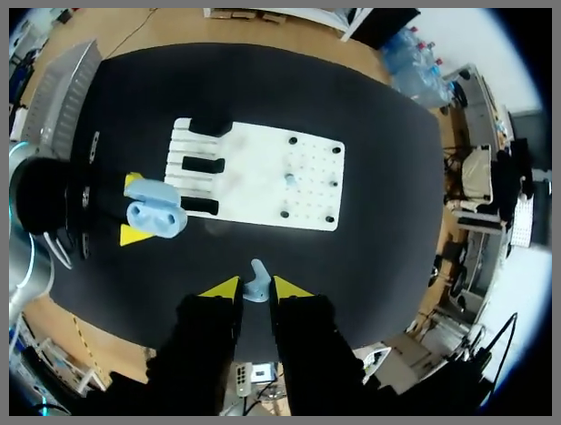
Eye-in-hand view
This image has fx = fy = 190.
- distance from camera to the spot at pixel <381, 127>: 13.5 in
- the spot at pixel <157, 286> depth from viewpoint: 11.0 in
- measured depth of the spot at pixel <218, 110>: 10.9 in
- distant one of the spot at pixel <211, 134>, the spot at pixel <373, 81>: the spot at pixel <373, 81>
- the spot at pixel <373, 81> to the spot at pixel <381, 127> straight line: 4.9 in
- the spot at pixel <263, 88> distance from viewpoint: 11.3 in
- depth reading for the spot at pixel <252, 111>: 11.3 in
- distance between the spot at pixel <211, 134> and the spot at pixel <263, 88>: 5.2 in
